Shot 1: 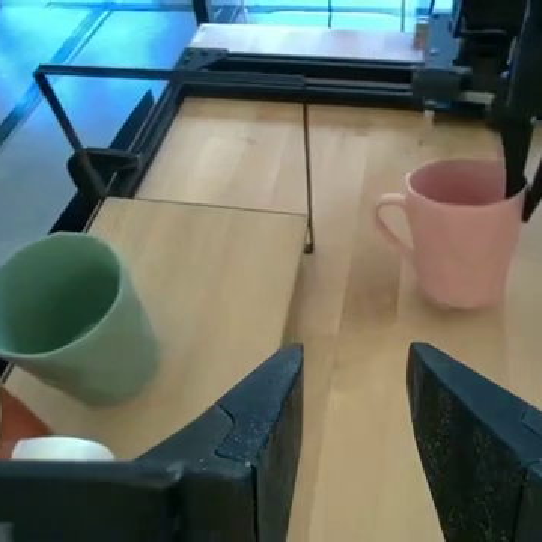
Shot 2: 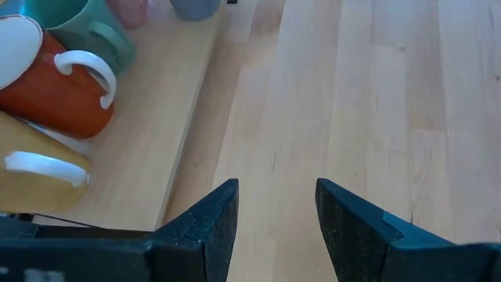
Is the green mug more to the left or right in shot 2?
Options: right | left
left
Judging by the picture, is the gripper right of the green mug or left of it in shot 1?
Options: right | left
right
